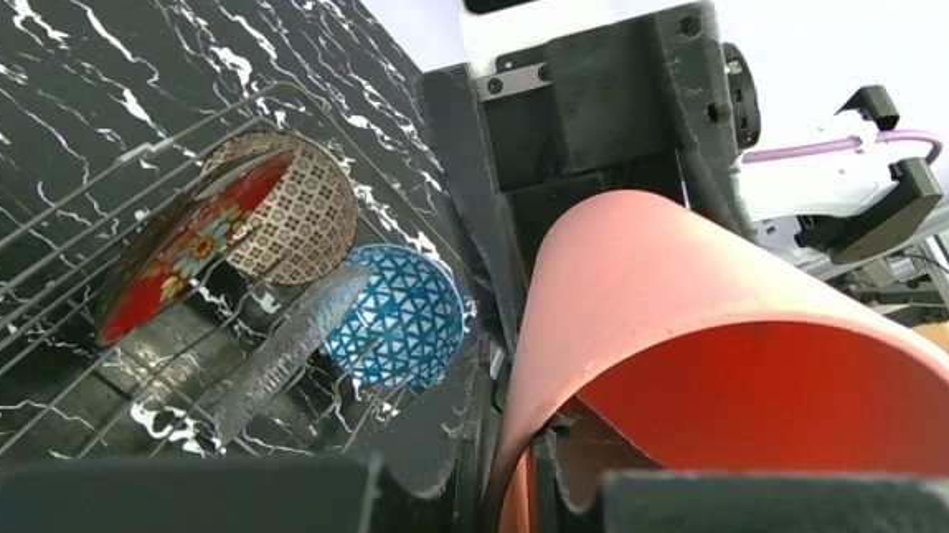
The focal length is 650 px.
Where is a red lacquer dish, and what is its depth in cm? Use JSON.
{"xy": [250, 177], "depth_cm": 39.5}
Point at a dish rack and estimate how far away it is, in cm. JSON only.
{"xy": [66, 396], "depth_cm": 38.3}
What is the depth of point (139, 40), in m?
0.53
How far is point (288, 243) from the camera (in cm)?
49.7
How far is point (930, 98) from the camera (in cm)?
77.2
